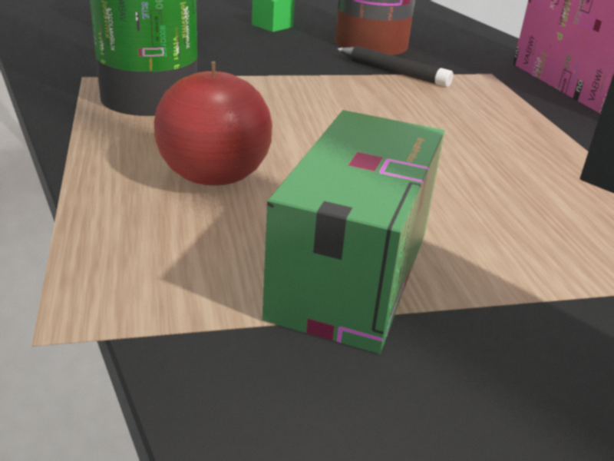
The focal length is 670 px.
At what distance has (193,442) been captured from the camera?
0.29 m

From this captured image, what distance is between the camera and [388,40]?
76.4 centimetres

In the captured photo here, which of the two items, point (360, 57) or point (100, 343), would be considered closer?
point (100, 343)

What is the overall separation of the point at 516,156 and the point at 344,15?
11.97 inches

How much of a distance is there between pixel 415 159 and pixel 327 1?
66.0 cm

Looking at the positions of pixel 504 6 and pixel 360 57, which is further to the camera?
pixel 504 6

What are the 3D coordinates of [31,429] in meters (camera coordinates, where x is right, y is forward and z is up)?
(-0.514, 1.249, -0.371)

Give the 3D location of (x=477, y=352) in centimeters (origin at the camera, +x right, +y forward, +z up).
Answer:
(9.1, 35.6, -6.4)

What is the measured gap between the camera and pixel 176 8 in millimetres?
546

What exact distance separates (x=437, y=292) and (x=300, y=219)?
0.386ft

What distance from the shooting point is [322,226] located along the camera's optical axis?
1.050 feet

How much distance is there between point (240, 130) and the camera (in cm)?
44.3

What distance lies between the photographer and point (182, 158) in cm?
44.8

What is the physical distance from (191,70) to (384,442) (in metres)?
0.40

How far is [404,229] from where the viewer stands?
1.053ft

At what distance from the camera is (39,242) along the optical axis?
5.769ft

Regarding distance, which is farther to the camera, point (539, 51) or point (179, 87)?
point (539, 51)
